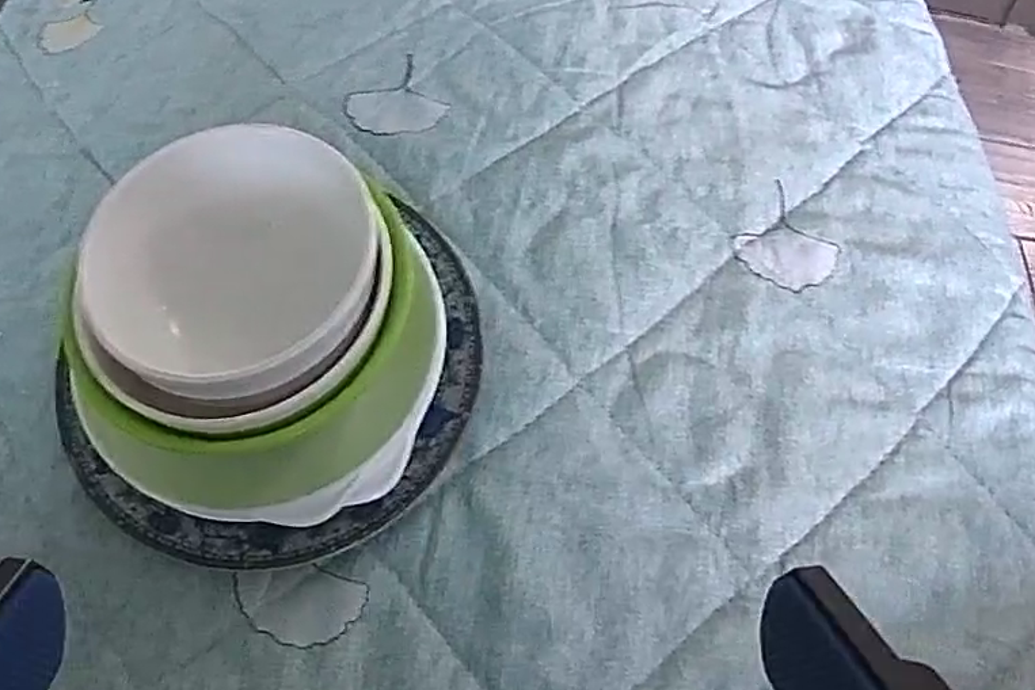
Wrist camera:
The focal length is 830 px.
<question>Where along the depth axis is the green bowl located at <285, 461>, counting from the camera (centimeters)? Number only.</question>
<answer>24.0</answer>
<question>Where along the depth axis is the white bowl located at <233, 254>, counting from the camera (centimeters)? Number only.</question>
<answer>24.2</answer>
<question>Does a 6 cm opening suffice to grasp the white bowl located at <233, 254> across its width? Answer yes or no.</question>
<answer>No.</answer>
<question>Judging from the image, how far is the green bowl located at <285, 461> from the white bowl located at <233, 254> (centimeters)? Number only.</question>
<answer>6.3</answer>
